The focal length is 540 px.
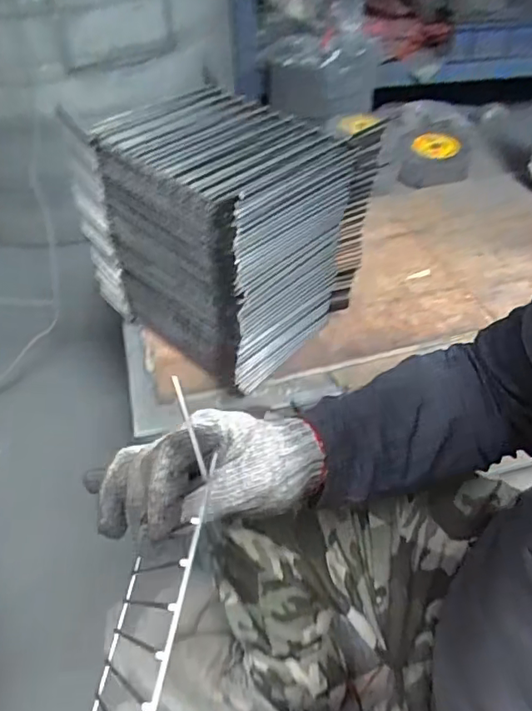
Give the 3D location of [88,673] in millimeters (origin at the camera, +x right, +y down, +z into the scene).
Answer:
(-310, 554, 949)

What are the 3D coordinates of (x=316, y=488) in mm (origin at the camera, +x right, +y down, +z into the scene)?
(41, 106, 437)

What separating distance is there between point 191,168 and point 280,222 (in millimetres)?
107

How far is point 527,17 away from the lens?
7.143 feet

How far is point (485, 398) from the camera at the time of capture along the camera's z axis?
45.5 cm

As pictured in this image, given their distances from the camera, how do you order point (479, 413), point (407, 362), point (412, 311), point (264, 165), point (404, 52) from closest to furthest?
1. point (479, 413)
2. point (407, 362)
3. point (264, 165)
4. point (412, 311)
5. point (404, 52)

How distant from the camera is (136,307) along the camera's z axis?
2.569ft

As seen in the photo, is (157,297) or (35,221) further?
(35,221)

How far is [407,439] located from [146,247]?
378 mm

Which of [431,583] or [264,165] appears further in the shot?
[264,165]

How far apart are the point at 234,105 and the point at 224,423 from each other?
0.441 m

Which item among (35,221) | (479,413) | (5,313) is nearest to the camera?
(479,413)

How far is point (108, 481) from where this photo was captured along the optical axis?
1.221 ft

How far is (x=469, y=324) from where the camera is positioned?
79.1 centimetres

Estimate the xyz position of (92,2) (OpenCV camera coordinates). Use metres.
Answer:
(-0.413, -0.842, 1.298)

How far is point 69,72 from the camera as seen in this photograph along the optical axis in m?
1.305

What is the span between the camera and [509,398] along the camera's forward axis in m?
0.452

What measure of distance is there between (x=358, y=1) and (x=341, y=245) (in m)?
1.740

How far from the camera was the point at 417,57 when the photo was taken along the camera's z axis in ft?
7.208

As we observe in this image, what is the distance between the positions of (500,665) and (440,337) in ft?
1.699

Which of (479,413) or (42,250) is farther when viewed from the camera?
(42,250)

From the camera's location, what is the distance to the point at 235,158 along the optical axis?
1.910ft

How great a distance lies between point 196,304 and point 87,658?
0.713 m
